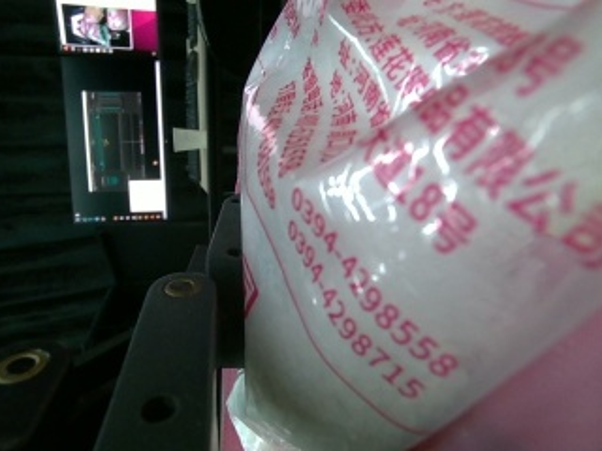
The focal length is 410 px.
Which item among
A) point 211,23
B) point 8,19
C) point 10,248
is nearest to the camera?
point 211,23

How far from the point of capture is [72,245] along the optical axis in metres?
2.504

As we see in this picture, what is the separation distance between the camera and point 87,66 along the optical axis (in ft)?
6.155

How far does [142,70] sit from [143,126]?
26.5 cm

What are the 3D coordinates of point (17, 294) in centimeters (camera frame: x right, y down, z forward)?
(-178.7, 43.4, 249.2)

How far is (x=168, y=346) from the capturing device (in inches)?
2.55

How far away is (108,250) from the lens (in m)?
2.096

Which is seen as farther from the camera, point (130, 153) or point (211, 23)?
point (130, 153)

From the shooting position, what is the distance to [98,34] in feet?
6.082

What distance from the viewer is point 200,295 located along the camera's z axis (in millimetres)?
80

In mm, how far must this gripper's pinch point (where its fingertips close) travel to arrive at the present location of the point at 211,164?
1292

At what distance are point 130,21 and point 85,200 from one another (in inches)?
34.73

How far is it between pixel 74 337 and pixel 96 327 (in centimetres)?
82.3

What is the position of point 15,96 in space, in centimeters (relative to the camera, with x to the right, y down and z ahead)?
(-165.2, -74.7, 228.7)

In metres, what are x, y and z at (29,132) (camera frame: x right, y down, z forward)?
(-1.609, -0.551, 2.340)

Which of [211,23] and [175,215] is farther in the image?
[175,215]

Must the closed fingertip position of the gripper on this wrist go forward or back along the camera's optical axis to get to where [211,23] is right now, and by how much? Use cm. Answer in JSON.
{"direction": "forward", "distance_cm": 113.4}

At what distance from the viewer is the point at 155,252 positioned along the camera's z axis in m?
2.118

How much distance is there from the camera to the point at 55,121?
234.7cm

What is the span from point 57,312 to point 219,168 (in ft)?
6.264

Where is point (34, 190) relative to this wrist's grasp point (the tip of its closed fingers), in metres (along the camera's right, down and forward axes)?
(-1.626, -0.219, 2.296)

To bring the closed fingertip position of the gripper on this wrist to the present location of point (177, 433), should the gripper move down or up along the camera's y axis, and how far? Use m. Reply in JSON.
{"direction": "down", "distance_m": 0.019}

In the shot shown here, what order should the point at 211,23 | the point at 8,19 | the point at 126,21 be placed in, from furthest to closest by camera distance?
the point at 8,19, the point at 126,21, the point at 211,23

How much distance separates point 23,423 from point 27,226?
2.908 metres

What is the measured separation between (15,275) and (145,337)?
2.998 m

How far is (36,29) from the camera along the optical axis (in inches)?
88.08

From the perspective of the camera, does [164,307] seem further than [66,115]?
No
